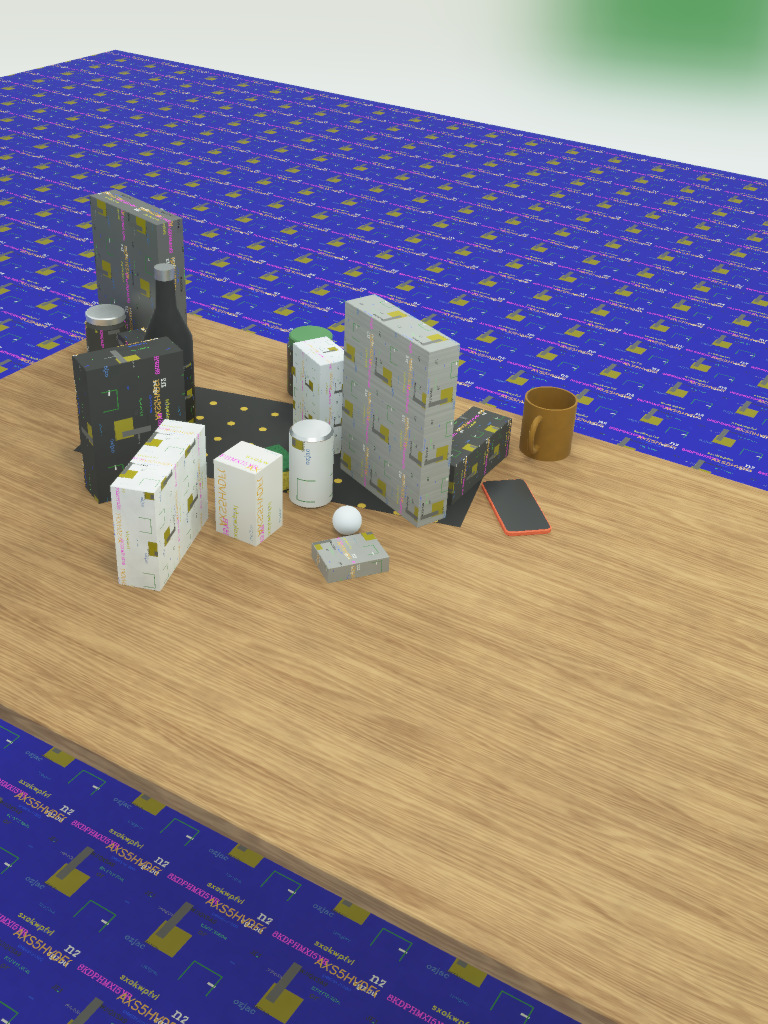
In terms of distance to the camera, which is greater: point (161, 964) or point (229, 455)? Looks like point (161, 964).
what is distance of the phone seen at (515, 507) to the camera 1.87 meters or so.
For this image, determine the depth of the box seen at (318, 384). Around 1.91 meters.
